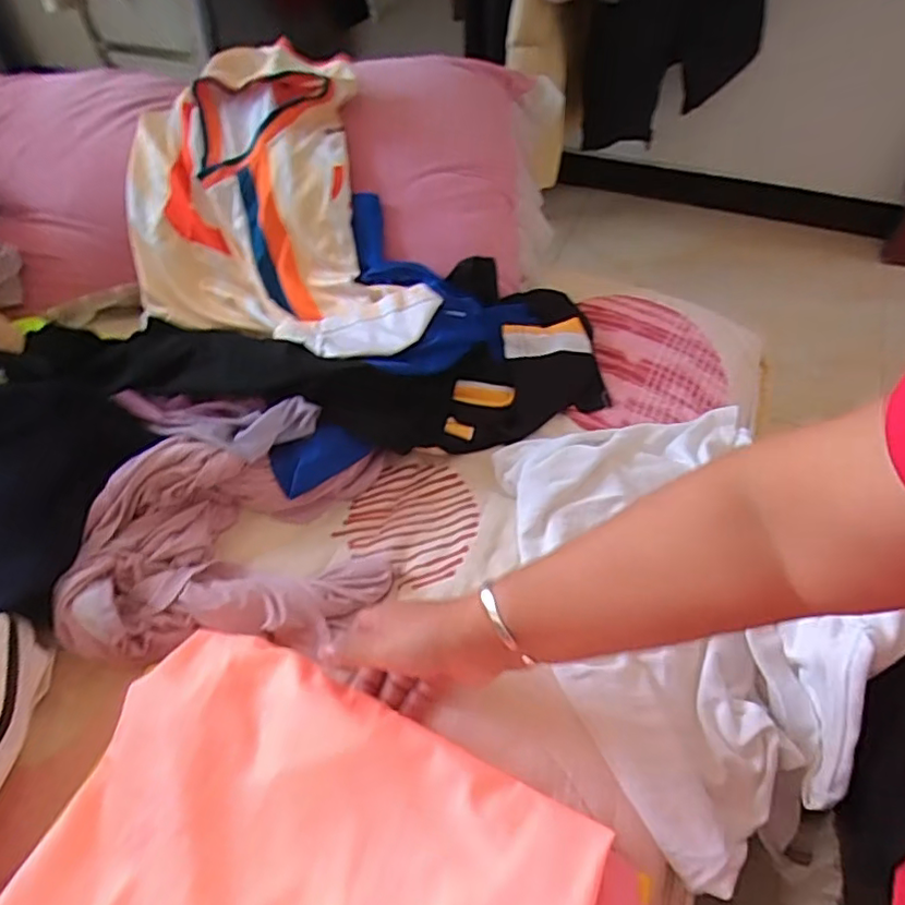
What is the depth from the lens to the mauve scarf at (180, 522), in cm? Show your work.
Opposite edges: (54, 588), (392, 586)
Real span parallel to the image plane ≈ 29.6 cm
Span in pixels = √((392 − 54)² + (588 − 586)²) = 338 px
Focal length ≈ 640 px
Distance = focal length × real span ÷ span in pixels = 640 × 29.6 ÷ 338 = 56.0 cm
